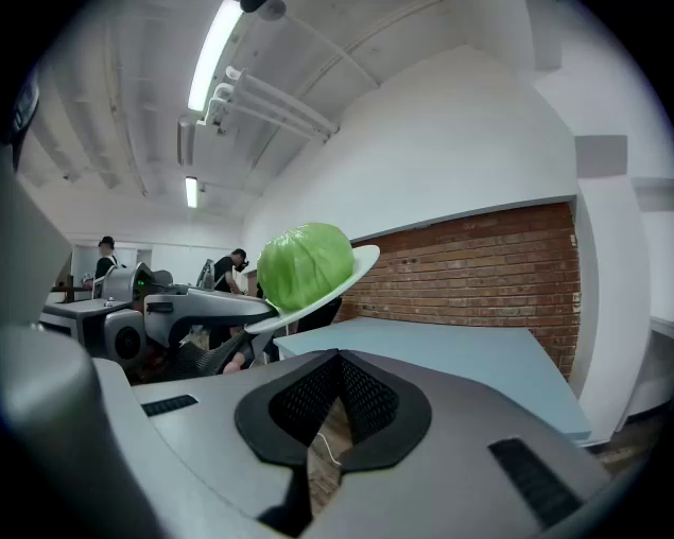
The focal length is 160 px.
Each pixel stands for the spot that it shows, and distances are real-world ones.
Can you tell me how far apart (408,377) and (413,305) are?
109.6cm

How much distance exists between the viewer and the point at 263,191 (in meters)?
3.15

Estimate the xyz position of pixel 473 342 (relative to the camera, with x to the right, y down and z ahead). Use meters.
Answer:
(0.615, 0.328, 0.549)

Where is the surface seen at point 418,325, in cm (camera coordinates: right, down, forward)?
(52.6, 36.0, 93.3)

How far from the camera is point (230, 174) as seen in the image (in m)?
2.46

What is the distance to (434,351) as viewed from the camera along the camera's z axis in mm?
553

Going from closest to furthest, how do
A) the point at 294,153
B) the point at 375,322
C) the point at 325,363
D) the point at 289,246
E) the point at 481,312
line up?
the point at 325,363 → the point at 289,246 → the point at 481,312 → the point at 375,322 → the point at 294,153

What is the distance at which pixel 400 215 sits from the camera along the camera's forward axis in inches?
38.74

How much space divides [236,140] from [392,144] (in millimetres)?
2283

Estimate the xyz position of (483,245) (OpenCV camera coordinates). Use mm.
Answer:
(838, -138, 719)

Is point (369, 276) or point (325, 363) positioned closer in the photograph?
point (325, 363)

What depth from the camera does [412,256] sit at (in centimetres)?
105.1

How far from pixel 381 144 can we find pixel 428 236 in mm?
836

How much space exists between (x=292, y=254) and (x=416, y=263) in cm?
108.8

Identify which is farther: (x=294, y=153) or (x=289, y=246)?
(x=294, y=153)

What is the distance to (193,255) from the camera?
3455 millimetres

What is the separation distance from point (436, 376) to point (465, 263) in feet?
3.36

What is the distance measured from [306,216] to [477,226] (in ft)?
5.39

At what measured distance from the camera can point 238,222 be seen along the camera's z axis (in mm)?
4161

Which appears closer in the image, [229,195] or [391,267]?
[391,267]

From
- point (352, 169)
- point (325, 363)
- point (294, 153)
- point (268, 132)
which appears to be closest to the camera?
point (325, 363)

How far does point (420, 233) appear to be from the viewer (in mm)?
1008

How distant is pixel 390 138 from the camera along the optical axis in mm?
1020
